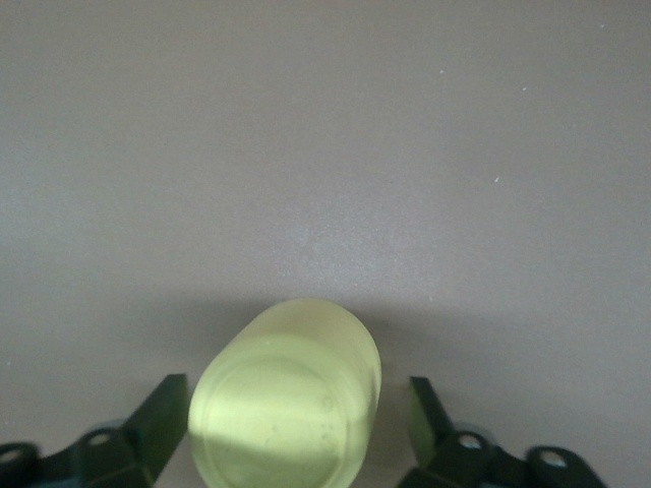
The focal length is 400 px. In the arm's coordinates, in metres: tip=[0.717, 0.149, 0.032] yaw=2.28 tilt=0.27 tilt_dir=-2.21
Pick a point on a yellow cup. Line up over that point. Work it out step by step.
Yellow cup: pixel (287, 402)
Going straight down, the gripper lands at: (302, 388)
Offset right in the picture ≈ 0.002 m
Offset up in the picture ≈ 0.007 m (measured in the arm's xy plane; from this camera angle, the point appears below the landing spot)
Picture right, in the arm's axes = (cos(yaw), sin(yaw)) = (cos(2.28), sin(2.28)) = (-0.651, 0.759)
Picture up, in the arm's axes = (-sin(yaw), cos(yaw)) = (-0.759, -0.651)
Move = offset right × picture right + offset up × picture up = 0.002 × (-0.651, 0.759) + 0.007 × (-0.759, -0.651) = (-0.007, -0.003) m
Goal = tip + move = (0.717, 0.149) + (-0.007, -0.003) = (0.710, 0.146) m
Length of the move = √((-0.007)² + (-0.003)²) = 0.008 m
Lined up before moving (within 0.02 m)? 0.008 < 0.02, so yes
